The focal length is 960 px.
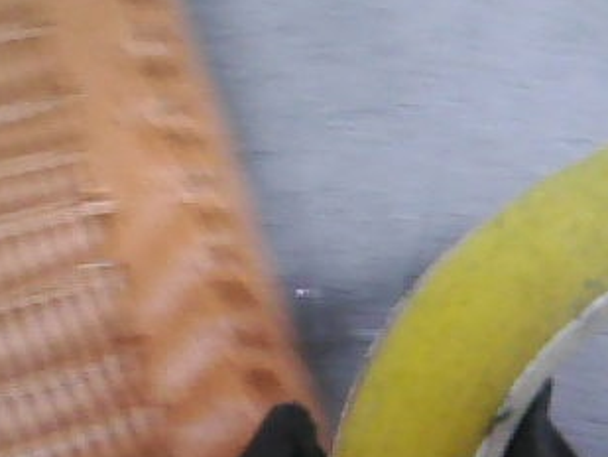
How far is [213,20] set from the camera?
33.9 cm

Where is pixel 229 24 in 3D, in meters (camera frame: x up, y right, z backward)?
(0.069, -0.025, -0.338)

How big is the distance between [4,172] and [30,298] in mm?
41

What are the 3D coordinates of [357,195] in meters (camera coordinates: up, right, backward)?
(0.011, 0.017, -0.314)

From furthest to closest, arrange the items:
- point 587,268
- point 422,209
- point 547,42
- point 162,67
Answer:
point 547,42 → point 422,209 → point 162,67 → point 587,268

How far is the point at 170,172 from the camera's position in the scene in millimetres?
283

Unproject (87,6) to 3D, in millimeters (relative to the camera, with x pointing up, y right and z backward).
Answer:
(72, -69, -329)

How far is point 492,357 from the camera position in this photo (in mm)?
98

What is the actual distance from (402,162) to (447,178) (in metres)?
0.016

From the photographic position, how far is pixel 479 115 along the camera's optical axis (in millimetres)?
324

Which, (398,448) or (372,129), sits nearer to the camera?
(398,448)

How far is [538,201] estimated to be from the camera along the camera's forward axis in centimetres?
9.9

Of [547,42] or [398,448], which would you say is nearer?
[398,448]

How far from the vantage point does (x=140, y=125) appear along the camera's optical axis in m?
0.300

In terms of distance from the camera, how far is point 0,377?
0.286m

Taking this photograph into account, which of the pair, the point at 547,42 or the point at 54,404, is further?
the point at 547,42

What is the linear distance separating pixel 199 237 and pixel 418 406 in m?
0.175

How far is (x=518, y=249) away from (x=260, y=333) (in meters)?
0.147

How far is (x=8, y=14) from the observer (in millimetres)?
329

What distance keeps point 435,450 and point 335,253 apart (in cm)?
20.9

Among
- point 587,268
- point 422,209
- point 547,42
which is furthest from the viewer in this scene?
point 547,42

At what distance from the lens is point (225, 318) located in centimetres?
25.9

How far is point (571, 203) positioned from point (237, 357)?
16.9 centimetres
